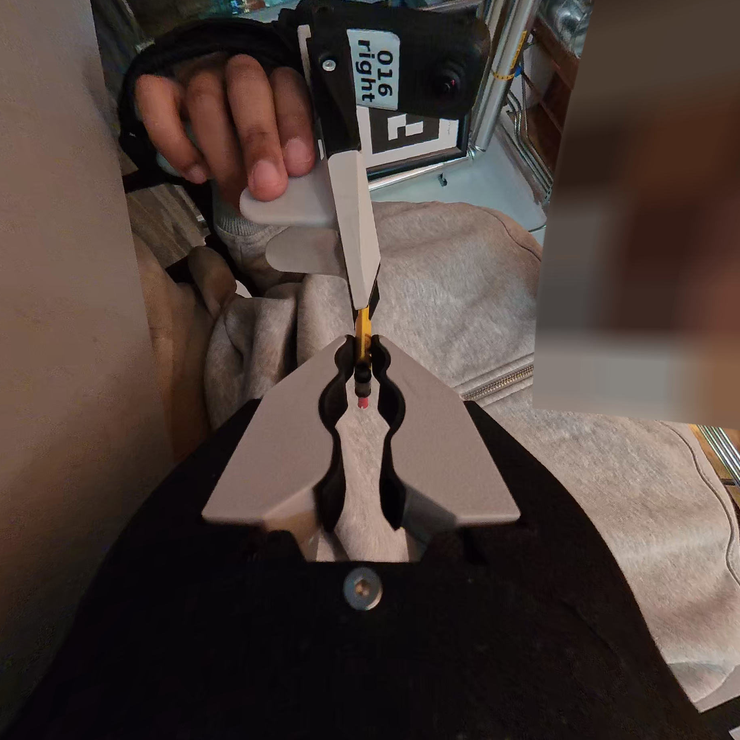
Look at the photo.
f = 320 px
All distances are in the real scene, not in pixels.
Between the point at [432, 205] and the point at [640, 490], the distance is 32.1 cm.
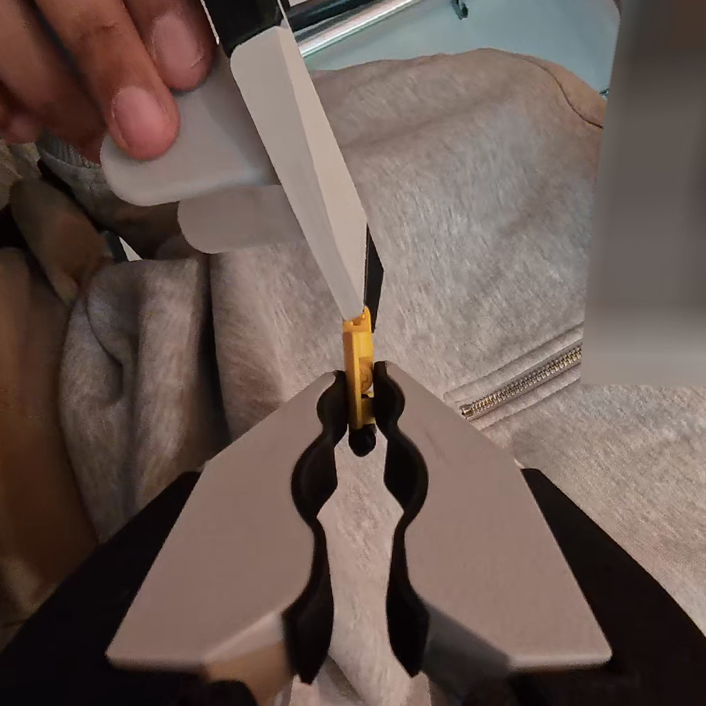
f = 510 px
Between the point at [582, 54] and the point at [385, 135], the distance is 309.5 cm.
